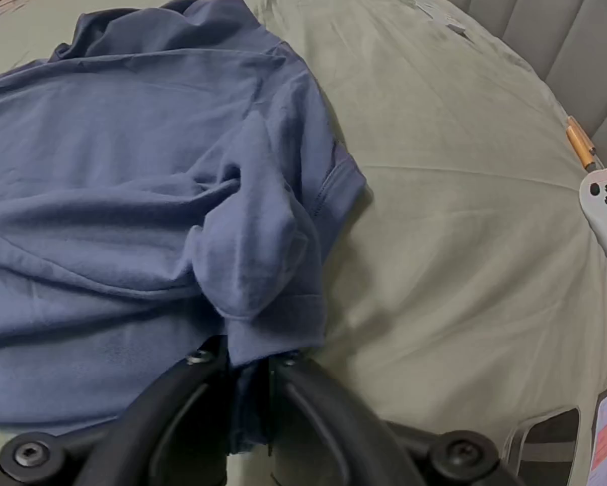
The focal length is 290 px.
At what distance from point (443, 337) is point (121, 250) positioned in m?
0.160

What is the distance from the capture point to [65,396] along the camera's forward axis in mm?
82

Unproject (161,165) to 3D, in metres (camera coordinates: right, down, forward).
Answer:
(-0.077, -0.042, 0.140)

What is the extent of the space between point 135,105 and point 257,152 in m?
0.125

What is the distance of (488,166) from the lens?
0.656ft

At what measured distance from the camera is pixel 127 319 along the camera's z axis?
0.344 feet

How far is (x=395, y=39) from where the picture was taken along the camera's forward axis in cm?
29.2

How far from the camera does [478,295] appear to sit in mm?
144

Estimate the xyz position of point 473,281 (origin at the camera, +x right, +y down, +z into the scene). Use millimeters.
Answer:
(98, 23, 148)

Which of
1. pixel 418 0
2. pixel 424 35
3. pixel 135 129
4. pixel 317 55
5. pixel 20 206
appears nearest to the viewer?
pixel 20 206

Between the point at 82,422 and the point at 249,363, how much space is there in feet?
0.266

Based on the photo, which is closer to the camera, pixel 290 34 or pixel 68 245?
pixel 68 245

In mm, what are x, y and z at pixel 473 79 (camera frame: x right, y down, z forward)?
(223, -191, 282)

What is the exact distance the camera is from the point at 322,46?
0.242 meters

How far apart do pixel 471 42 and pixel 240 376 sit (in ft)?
1.918

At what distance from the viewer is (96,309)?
3.90 inches

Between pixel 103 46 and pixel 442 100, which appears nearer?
pixel 103 46

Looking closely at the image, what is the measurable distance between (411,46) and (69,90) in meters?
0.378

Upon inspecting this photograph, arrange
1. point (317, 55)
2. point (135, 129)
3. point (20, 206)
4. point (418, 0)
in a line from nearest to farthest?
1. point (20, 206)
2. point (135, 129)
3. point (317, 55)
4. point (418, 0)

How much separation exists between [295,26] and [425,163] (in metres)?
0.219

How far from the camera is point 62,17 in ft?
0.814

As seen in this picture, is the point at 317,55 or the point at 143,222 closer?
the point at 143,222

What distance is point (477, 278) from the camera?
0.149 m
